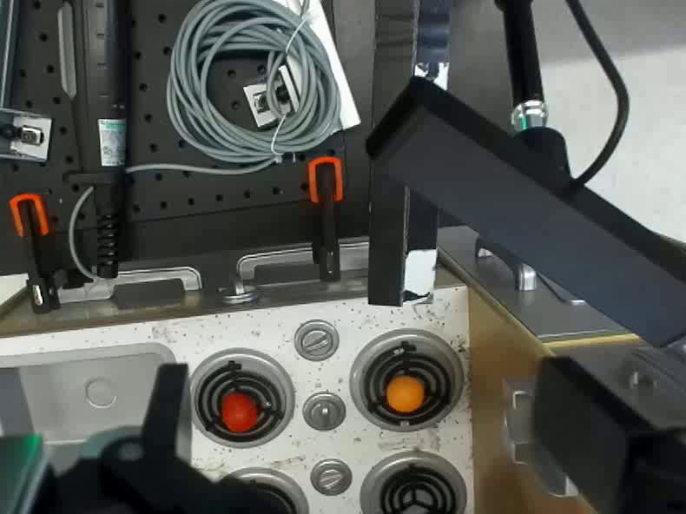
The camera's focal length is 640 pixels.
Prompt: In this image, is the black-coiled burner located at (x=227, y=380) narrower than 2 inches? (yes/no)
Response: No.

